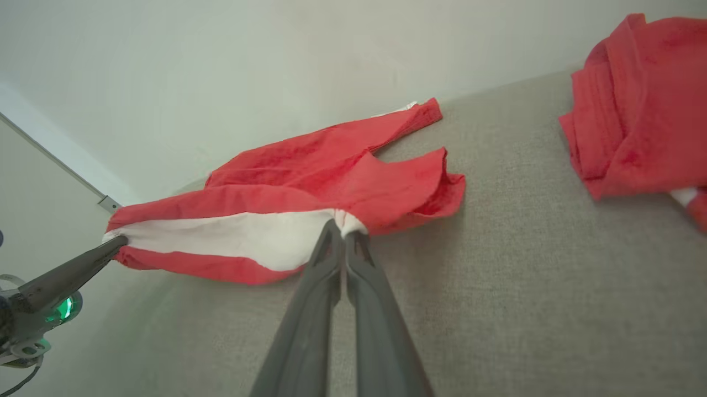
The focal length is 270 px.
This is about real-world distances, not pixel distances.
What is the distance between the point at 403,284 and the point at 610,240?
0.368 feet

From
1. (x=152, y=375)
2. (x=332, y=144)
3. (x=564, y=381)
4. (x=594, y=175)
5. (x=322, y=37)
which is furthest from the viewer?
(x=322, y=37)

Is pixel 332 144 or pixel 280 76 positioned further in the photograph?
pixel 280 76

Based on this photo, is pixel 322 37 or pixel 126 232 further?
pixel 322 37

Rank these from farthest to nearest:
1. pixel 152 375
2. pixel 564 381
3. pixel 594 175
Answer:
pixel 152 375, pixel 594 175, pixel 564 381

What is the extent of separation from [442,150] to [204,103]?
621 millimetres

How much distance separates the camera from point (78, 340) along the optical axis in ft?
1.186

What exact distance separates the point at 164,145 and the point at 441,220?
86.6 cm

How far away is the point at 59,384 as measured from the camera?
316 millimetres

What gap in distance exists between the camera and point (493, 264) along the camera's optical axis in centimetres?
15.5

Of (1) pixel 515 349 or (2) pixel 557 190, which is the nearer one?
(1) pixel 515 349

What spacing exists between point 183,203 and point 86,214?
122.1 cm

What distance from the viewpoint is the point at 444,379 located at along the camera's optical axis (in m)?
0.130

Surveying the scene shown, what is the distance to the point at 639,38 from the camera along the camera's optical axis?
17.3 cm

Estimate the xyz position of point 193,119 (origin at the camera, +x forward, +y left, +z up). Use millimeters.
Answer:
(670, 401, 251)

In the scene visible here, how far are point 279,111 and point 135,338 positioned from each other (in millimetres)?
479

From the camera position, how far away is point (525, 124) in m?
0.227

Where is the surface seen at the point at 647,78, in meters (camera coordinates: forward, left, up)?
(0.148, -0.173, 0.083)

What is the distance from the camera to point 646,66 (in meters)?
0.157

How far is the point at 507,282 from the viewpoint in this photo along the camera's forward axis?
14.5cm

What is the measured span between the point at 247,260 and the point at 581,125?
259 millimetres

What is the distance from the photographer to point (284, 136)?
2.051ft

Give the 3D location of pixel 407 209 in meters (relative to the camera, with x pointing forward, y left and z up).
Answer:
(0.184, -0.037, 0.006)
